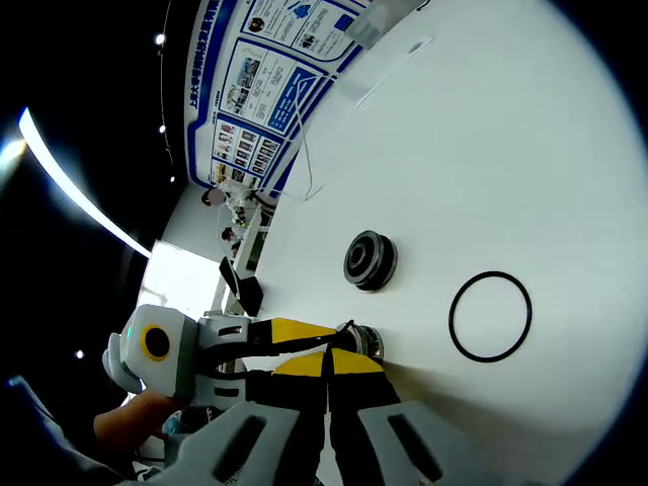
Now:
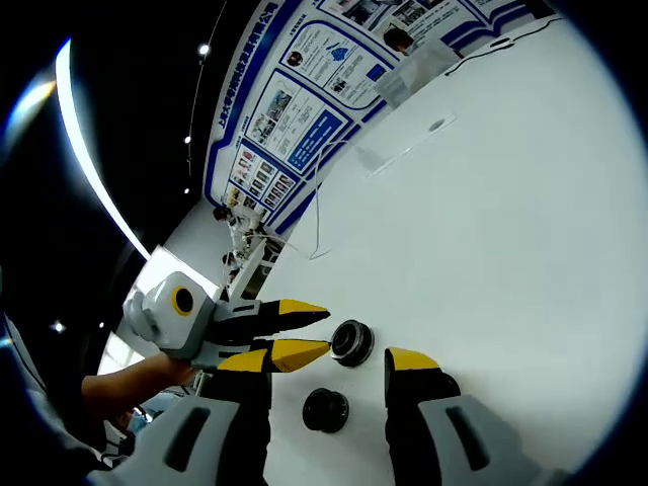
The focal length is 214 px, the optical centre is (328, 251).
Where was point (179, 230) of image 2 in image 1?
[173, 219]
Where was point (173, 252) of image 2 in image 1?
[172, 243]
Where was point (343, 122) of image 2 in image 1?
[318, 75]
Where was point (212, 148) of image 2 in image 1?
[188, 130]
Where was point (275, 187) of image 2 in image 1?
[261, 153]
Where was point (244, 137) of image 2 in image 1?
[219, 111]
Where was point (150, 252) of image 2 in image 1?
[150, 249]
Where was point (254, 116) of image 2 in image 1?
[225, 89]
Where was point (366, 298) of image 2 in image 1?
[375, 211]
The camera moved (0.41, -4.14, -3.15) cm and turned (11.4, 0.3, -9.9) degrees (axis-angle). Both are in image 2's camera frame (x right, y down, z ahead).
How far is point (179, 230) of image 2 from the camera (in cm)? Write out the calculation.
Same point in image 1: (173, 219)
Lens distortion: too large to triangulate
Estimated depth ≈ 366.8 cm
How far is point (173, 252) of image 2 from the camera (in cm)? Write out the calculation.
Same point in image 1: (172, 243)
Lens distortion: too large to triangulate
Estimated depth ≈ 349.1 cm
